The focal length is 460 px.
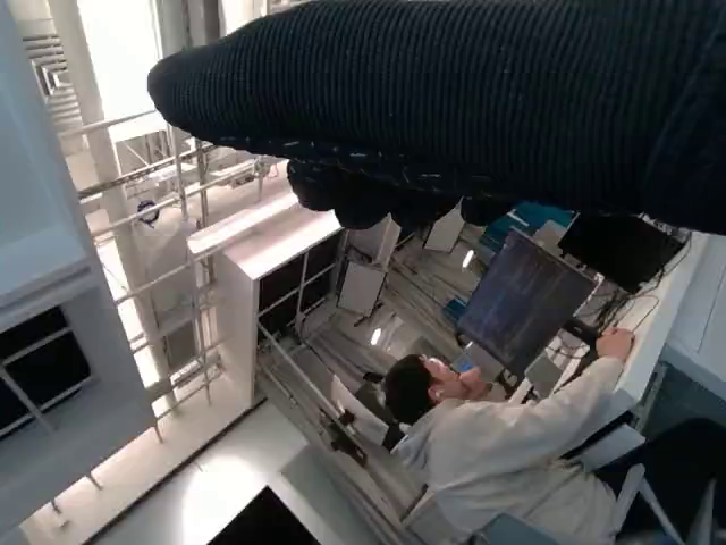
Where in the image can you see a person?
[498,436]

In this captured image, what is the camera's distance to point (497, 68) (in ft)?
0.20

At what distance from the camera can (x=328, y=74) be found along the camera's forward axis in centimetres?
7.0

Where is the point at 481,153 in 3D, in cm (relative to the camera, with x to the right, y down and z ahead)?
(1.7, -1.7, 6.5)

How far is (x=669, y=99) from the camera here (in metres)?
0.05

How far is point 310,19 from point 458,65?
0.086ft

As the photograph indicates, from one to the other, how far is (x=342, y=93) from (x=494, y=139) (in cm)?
2.4

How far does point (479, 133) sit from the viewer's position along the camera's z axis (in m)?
0.06

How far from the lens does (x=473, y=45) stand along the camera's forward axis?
0.06 metres

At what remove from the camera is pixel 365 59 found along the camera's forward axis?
66mm

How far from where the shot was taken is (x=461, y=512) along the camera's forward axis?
3.778 feet

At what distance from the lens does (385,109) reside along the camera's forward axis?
0.222 ft

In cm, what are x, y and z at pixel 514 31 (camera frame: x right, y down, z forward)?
(2.0, -3.1, 5.8)
